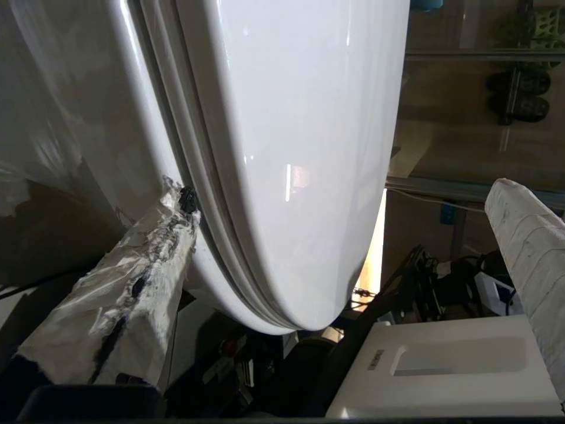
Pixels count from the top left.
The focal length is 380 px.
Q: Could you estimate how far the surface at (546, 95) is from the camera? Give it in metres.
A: 1.29 meters
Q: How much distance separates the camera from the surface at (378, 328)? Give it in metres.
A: 0.55 meters
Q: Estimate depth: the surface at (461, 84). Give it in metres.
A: 1.39 meters
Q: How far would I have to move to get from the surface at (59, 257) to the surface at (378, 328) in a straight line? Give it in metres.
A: 0.48 meters
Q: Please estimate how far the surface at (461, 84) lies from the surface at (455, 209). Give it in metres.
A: 0.51 meters
